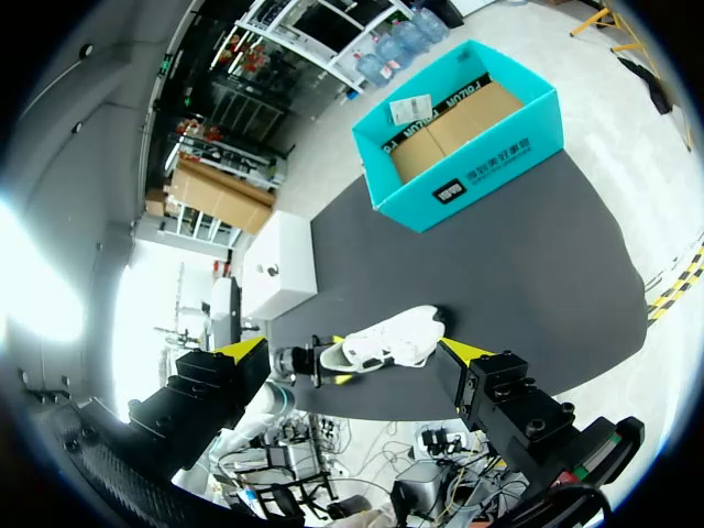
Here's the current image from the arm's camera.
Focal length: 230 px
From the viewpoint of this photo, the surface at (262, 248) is 0.93 m away.
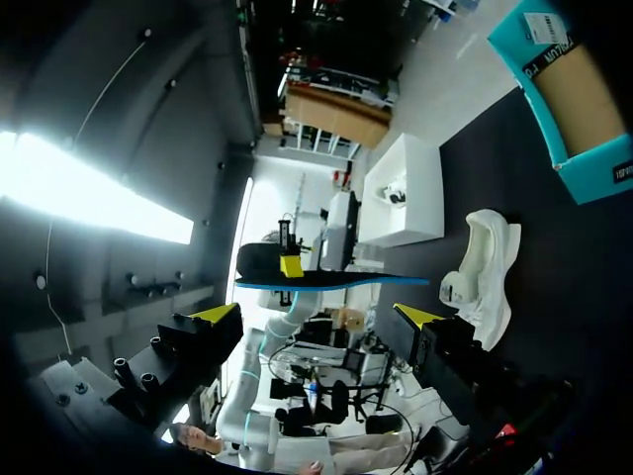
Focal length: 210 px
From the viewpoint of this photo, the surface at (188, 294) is 3.32 m away.
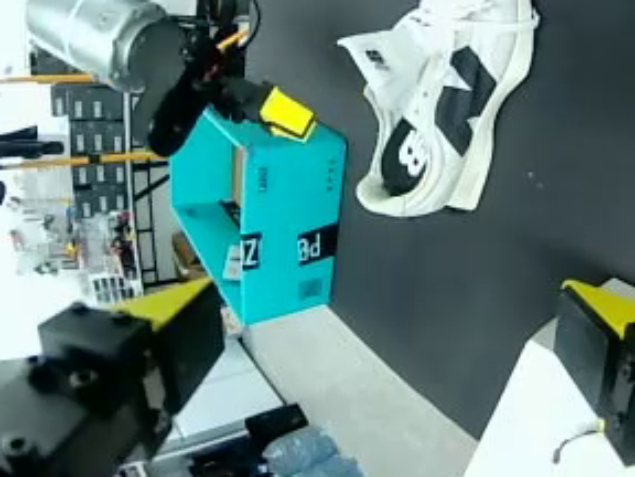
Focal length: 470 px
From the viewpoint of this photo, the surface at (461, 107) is 0.39 m away.
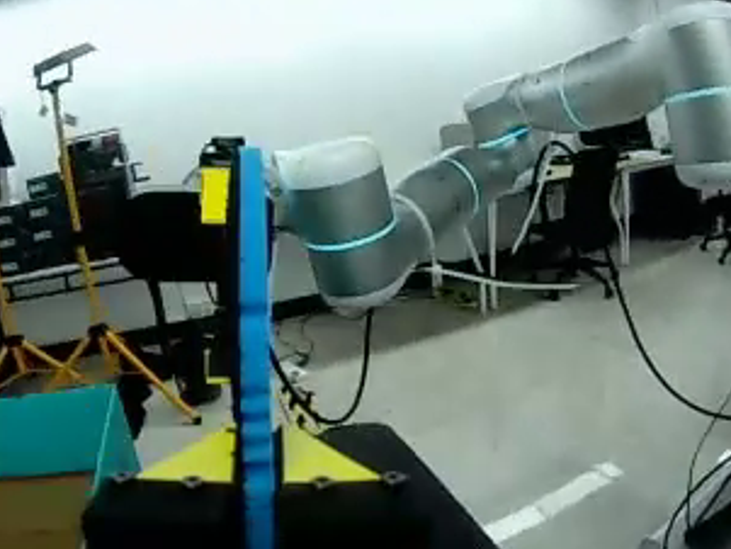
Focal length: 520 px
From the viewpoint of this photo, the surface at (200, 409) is 2.37 m away.
